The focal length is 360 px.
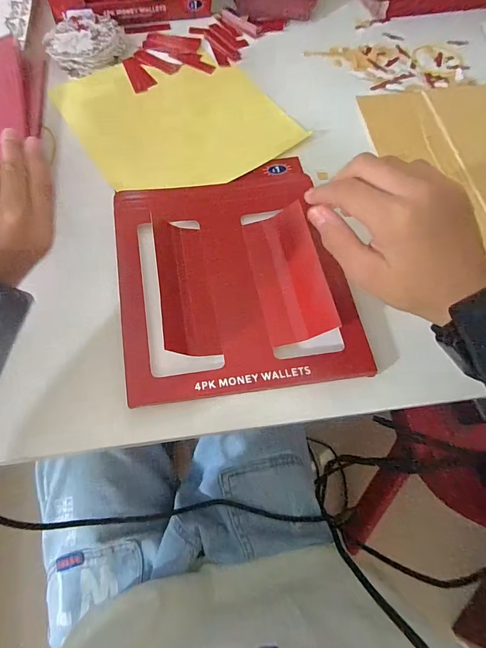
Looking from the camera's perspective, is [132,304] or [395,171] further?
[132,304]

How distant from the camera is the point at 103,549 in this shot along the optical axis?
1.104ft

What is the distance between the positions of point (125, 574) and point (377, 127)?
0.532m

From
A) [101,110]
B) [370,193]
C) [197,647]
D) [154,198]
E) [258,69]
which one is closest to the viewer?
[370,193]

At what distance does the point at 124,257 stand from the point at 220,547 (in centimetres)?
28.8

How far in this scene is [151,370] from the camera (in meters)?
0.277

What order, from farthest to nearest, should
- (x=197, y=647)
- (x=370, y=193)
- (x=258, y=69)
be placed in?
(x=258, y=69) → (x=197, y=647) → (x=370, y=193)

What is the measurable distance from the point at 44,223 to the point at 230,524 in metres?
0.321

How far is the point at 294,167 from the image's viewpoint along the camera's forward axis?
1.251 ft

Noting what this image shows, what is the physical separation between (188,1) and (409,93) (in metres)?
0.295

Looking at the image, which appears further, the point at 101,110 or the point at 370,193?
the point at 101,110

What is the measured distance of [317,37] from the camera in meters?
0.473

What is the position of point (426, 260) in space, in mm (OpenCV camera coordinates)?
(102, -37, 221)

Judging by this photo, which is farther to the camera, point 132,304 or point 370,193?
point 132,304

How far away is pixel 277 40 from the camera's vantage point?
0.462 meters

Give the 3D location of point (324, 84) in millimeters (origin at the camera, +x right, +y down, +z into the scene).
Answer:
(92, -284, 437)

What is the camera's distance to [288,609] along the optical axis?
11.30 inches

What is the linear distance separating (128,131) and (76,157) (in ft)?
0.206

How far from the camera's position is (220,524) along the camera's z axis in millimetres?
362

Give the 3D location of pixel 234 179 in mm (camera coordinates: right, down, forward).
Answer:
(-13, -149, 370)

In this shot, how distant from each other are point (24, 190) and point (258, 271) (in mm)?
192

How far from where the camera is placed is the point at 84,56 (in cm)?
38.6

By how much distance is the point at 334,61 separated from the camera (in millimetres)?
458
